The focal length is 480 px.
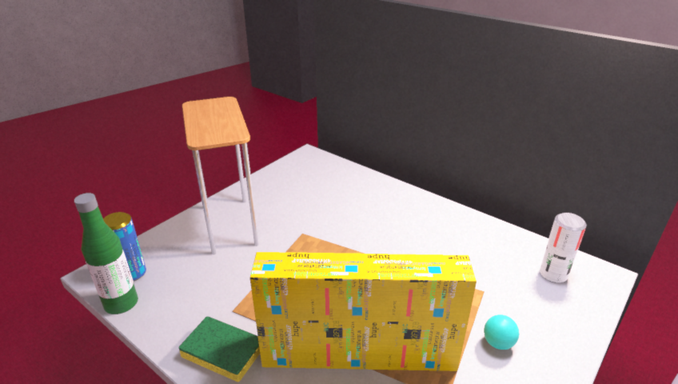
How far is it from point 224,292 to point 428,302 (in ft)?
1.362

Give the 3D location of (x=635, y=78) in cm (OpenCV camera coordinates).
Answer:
(53.0, -20.2, 86.3)

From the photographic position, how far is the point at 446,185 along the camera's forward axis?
1.231 m

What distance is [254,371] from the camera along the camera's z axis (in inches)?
30.13

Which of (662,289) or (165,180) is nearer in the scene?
(662,289)

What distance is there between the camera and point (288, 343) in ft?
2.412

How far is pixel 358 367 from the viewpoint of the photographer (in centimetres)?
76.3

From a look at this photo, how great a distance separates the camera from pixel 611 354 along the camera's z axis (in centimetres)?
168.7

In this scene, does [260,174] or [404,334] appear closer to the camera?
[404,334]

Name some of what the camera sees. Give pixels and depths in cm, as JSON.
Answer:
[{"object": "ball", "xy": [501, 332], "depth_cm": 77.0}, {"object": "bottle", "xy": [105, 258], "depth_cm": 79.8}, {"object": "can", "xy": [562, 247], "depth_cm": 88.2}, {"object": "box", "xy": [361, 310], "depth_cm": 69.1}]

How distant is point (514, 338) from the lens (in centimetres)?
77.1

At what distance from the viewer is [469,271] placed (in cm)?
67.1

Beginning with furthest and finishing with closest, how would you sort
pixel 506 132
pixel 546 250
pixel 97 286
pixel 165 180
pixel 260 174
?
pixel 165 180 → pixel 260 174 → pixel 506 132 → pixel 546 250 → pixel 97 286

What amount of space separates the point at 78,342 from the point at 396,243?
134.4 cm

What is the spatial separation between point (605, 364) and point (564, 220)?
42.31 inches

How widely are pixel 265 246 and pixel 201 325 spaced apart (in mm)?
247

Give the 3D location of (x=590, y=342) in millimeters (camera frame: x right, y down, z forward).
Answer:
(423, 254, 812)

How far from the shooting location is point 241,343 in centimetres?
78.1
